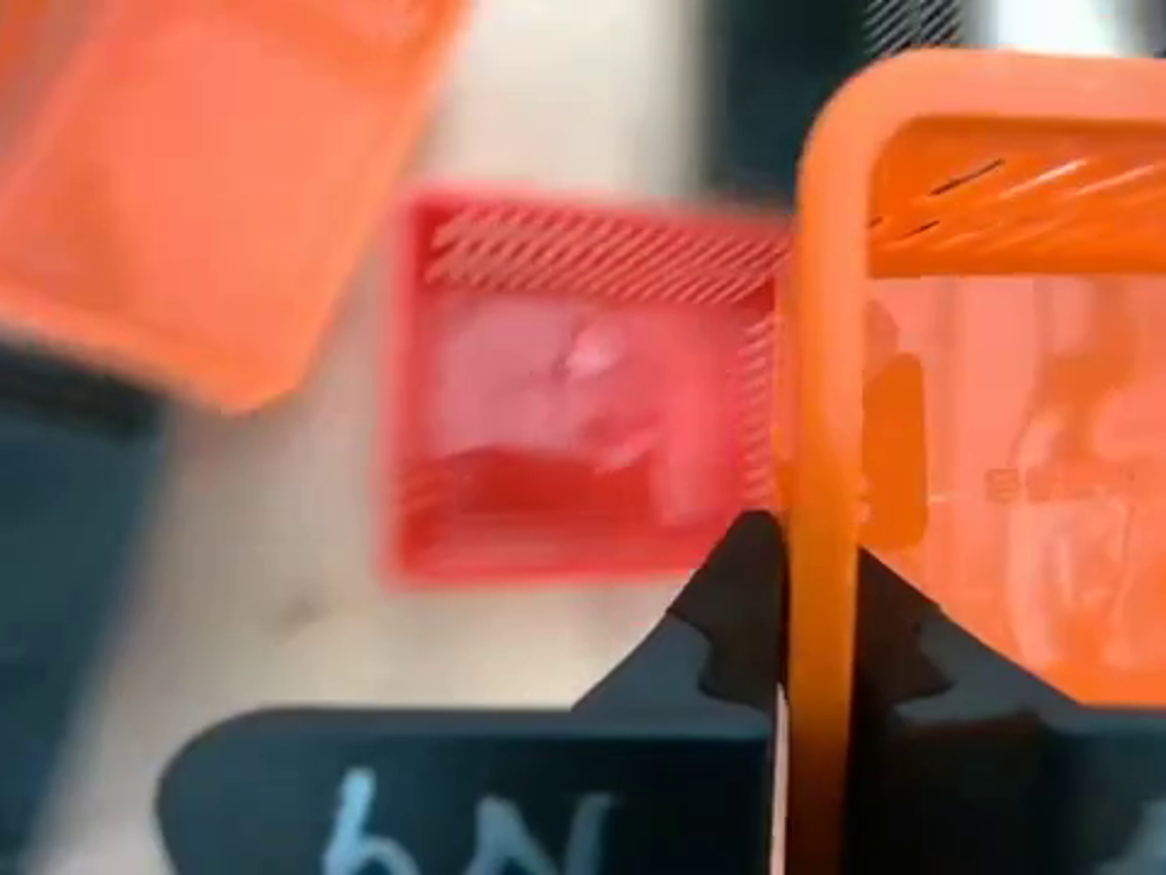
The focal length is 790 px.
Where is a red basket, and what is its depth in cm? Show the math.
Pixel: (581, 365)
Edges: (388, 385), (769, 407)
Size in pixels = sqrt((769 - 388)^2 + (407 - 385)^2) = 382 px
Real size: about 15.0 cm
Distance = focal length * real size / size in pixels = 790 * 15.0 / 382 = 31.0 cm
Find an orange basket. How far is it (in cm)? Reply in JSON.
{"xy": [161, 144], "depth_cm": 25.4}
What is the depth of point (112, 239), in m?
0.25
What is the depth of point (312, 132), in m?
0.27
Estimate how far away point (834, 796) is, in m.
0.07
